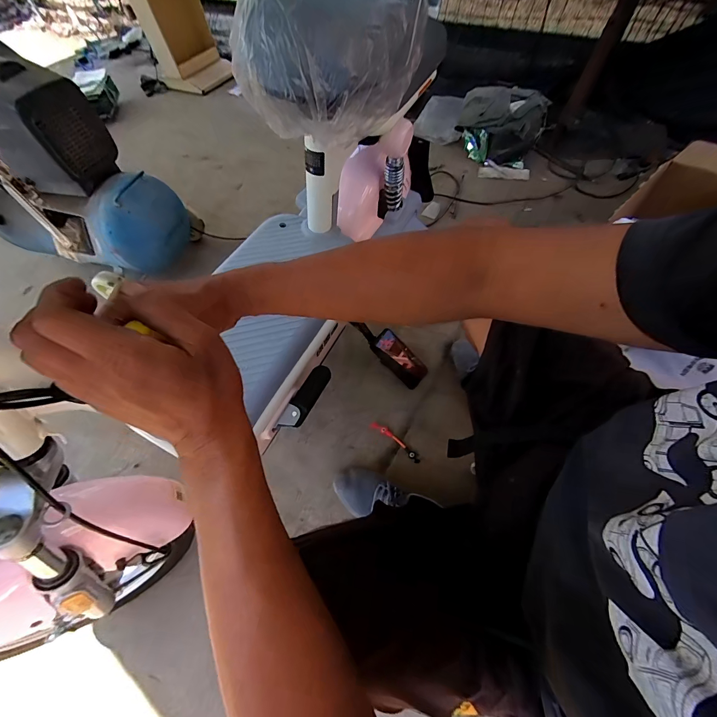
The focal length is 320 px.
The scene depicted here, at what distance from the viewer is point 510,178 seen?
1.228 metres

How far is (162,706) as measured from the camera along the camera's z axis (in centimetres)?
59.3

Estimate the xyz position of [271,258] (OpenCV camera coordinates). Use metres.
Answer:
(-0.189, -0.218, 0.708)

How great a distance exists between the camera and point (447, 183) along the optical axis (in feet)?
4.183

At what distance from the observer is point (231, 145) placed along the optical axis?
139.8 cm

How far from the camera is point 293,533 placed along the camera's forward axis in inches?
28.09

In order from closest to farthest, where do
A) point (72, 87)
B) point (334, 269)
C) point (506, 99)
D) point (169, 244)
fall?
point (334, 269) < point (72, 87) < point (169, 244) < point (506, 99)

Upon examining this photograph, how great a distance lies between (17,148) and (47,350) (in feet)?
3.067

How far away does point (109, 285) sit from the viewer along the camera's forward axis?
0.952 meters

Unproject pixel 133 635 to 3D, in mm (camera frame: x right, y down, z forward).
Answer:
(-445, 548, 643)

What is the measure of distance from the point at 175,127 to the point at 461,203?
4.715 feet

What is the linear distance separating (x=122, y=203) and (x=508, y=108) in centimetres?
124.8

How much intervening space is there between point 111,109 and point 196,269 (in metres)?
0.938

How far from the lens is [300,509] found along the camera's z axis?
2.432 ft

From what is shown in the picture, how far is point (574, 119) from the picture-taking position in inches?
44.07

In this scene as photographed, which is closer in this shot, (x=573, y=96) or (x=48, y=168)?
(x=48, y=168)

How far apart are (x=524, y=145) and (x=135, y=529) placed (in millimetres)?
1605

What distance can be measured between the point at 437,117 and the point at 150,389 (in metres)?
1.607

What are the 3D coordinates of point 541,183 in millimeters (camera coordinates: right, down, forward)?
(656, -630, 1167)

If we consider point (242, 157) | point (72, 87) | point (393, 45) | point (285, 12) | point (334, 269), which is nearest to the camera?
point (334, 269)

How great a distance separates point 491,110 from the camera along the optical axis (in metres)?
1.148

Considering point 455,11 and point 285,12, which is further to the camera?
point 455,11

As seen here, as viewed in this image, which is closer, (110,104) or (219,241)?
(219,241)
